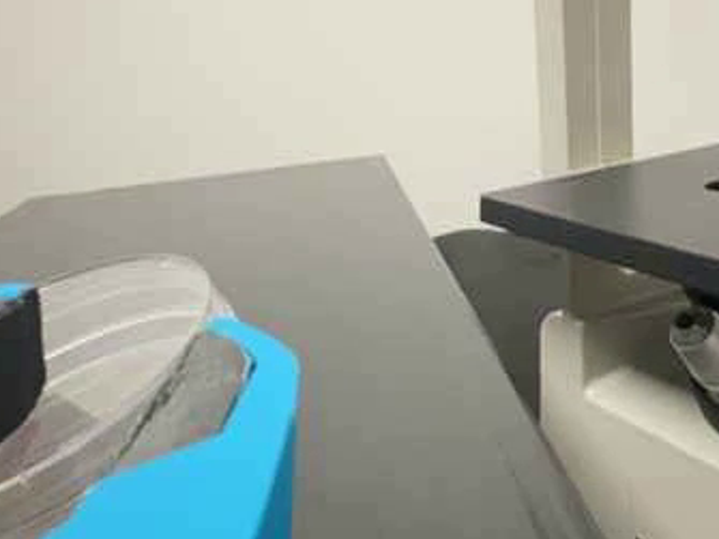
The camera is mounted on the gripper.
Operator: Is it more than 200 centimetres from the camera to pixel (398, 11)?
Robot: no
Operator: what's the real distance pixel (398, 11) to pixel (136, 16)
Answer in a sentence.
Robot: Pixel (398, 11) and pixel (136, 16) are 23.1 centimetres apart.
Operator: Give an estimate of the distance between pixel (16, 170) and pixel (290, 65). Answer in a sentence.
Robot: As the crow flies, pixel (16, 170) to pixel (290, 65) is 27.0 centimetres.
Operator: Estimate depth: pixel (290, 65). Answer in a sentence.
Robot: The image puts pixel (290, 65) at a depth of 85.0 centimetres.
